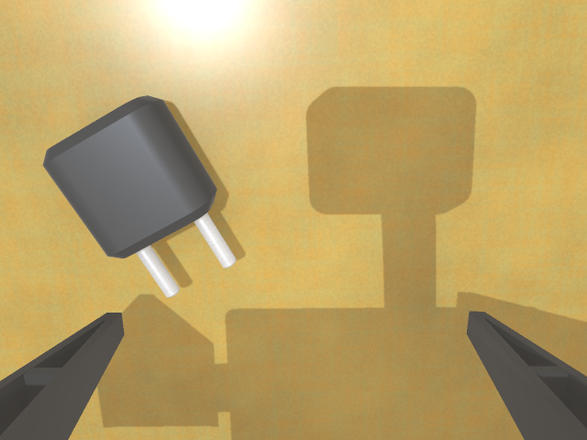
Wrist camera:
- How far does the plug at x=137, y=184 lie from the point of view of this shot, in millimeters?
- 118 millimeters
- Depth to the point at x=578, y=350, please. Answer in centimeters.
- 15.9 centimeters
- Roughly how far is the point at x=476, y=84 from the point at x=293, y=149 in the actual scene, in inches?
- 2.1 inches
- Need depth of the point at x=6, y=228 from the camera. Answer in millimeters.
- 144 millimeters
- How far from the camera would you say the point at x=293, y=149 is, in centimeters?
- 13.8 centimeters
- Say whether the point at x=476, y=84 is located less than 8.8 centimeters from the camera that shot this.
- no
